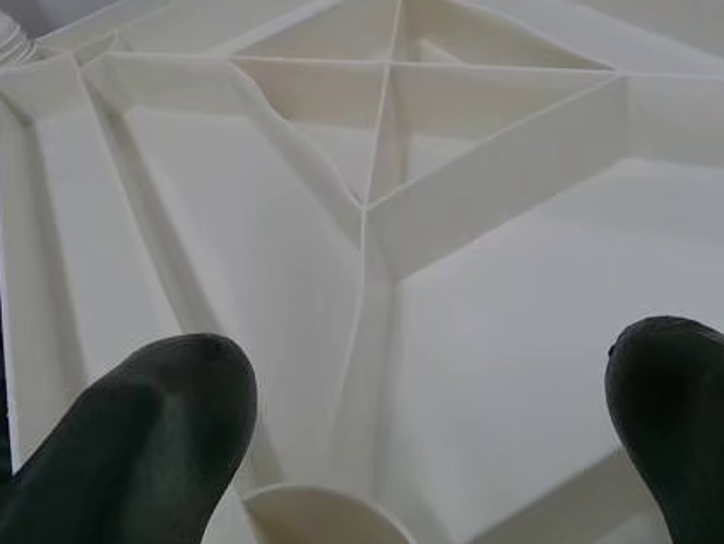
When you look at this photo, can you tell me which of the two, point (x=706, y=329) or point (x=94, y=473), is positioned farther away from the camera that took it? It would be point (x=706, y=329).
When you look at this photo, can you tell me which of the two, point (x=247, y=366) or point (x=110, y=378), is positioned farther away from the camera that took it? It would be point (x=247, y=366).
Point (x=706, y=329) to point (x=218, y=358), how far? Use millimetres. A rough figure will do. It comes to 64 millimetres.
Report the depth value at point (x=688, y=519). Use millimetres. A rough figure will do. About 85 millimetres from the camera.
